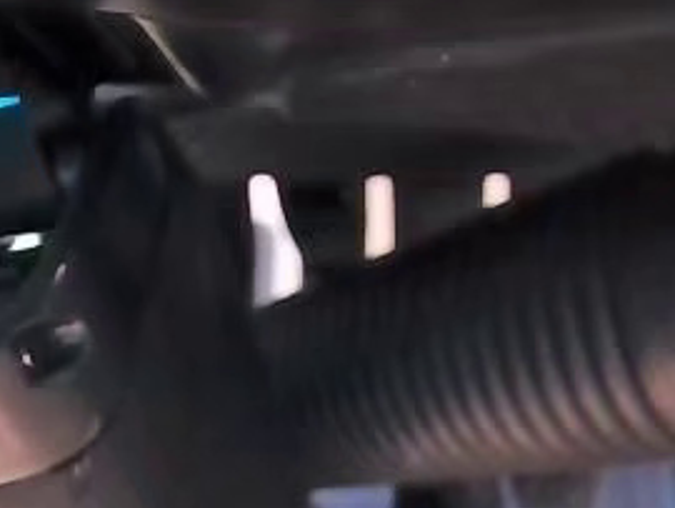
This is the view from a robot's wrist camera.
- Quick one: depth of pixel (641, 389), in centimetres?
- about 6.3 cm
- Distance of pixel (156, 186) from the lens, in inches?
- about 2.6 in
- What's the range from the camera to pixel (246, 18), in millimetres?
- about 52 mm
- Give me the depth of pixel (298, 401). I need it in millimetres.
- about 77 mm
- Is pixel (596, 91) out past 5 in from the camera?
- no
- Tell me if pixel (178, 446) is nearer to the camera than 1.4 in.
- no
